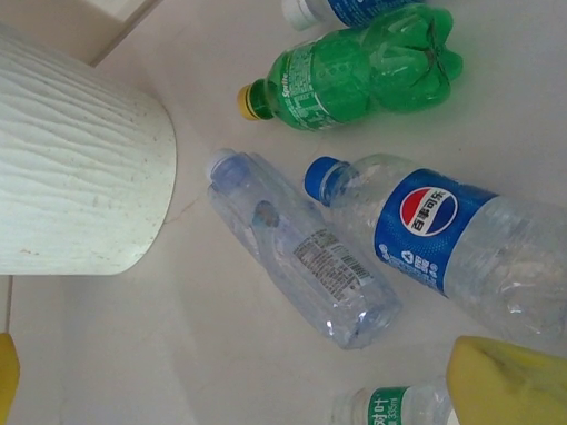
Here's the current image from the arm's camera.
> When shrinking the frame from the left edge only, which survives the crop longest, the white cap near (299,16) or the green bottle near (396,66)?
the green bottle
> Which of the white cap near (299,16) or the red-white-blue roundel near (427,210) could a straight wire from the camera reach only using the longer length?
the white cap
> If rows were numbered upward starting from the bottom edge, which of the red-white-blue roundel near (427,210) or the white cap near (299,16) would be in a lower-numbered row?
the red-white-blue roundel
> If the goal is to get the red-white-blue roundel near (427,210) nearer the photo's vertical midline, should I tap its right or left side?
right
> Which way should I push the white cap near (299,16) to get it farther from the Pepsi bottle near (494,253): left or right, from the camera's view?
left
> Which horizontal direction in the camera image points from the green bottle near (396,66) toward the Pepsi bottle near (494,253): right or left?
right
